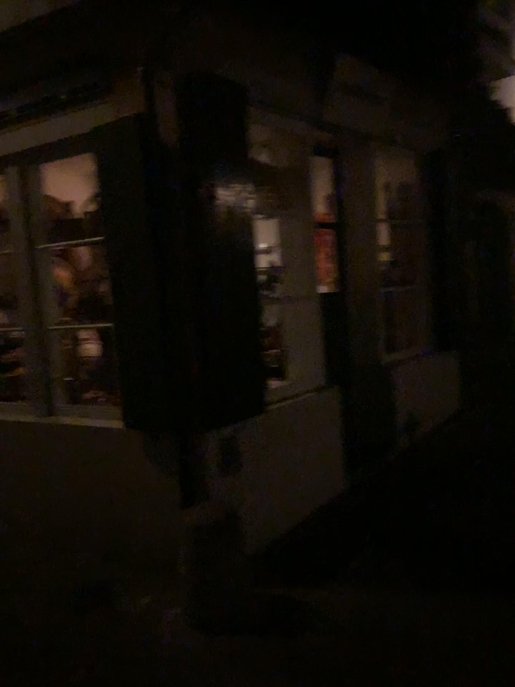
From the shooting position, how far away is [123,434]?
3.17 m

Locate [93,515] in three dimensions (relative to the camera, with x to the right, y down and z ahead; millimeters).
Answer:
(-893, 985, 3146)

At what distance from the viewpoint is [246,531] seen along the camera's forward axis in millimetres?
3111

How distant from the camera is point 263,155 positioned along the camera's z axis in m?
3.86

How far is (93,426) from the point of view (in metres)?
3.21

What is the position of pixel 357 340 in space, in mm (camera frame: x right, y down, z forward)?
(793, 38, 4523)

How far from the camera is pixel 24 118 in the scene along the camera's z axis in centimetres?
311

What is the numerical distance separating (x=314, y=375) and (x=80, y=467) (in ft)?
5.65

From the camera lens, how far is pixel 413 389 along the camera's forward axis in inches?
180

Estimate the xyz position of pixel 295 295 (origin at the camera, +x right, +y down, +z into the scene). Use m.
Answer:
(0.28, -0.29, 4.09)

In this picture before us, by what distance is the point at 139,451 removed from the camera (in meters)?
3.12

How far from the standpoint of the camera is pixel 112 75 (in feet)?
9.43

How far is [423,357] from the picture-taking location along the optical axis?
4.75 m

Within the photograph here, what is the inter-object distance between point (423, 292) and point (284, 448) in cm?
205

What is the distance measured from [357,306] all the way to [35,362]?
2.40m
